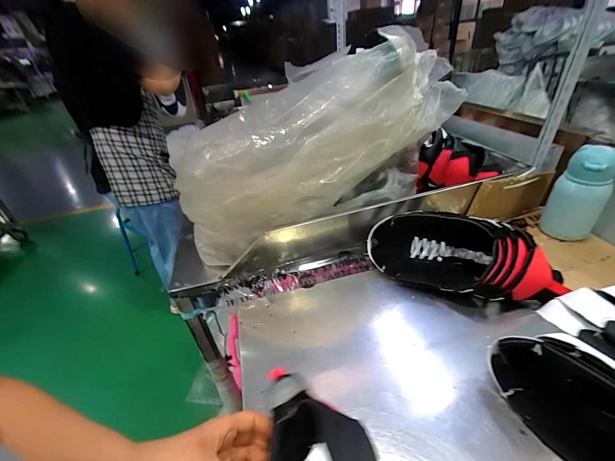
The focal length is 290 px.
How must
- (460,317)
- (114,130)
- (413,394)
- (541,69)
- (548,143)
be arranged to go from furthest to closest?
(541,69) > (114,130) > (548,143) > (460,317) > (413,394)

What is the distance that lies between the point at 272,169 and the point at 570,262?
0.57 metres

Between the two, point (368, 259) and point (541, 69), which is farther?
point (541, 69)

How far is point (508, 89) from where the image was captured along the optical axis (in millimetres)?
2078

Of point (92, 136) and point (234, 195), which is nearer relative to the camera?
point (234, 195)

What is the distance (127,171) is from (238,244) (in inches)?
30.56

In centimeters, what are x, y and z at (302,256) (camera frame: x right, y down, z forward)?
(-1.0, 5.3, 60.4)

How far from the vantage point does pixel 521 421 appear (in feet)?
1.11

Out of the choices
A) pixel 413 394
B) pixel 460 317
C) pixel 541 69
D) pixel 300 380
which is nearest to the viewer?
pixel 300 380

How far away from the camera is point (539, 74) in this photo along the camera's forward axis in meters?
1.96

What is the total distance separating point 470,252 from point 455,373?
0.24 metres

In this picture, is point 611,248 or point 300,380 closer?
point 300,380

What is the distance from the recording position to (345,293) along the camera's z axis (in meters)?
0.53

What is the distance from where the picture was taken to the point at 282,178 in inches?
19.07

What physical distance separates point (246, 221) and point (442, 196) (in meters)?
0.40

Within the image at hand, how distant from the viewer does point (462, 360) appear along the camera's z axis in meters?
0.41

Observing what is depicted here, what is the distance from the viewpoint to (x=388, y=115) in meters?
0.51

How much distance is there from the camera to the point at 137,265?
74.47 inches

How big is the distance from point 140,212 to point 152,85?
46.6 centimetres

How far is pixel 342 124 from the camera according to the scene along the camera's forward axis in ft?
1.61

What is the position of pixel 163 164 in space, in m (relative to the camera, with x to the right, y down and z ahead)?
(-0.584, -0.266, 1.185)

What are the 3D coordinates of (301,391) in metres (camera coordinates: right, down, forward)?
(-0.006, 0.180, 0.327)

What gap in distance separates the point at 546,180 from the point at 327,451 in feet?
2.32
